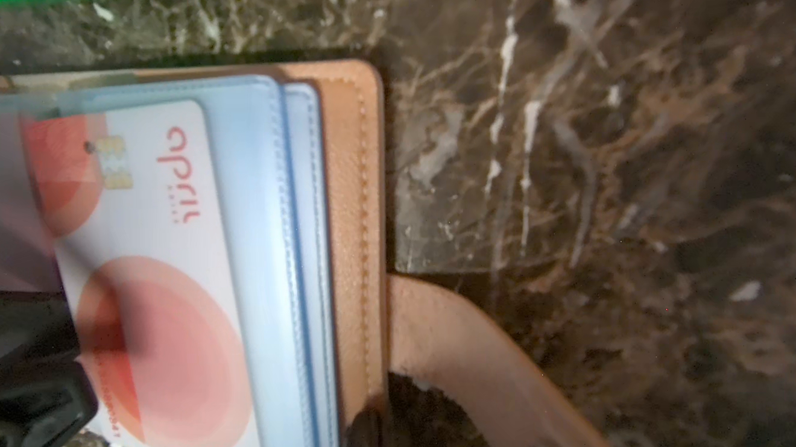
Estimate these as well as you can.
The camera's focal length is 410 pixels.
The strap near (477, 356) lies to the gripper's right.
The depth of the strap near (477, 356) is 0.081 metres.
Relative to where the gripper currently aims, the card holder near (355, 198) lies 0.004 metres left and 0.052 metres up.
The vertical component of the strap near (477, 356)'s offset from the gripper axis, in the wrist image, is 0.025 metres up.
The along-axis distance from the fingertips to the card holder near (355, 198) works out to 0.009 metres.
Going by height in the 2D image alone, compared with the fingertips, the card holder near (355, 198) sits higher.
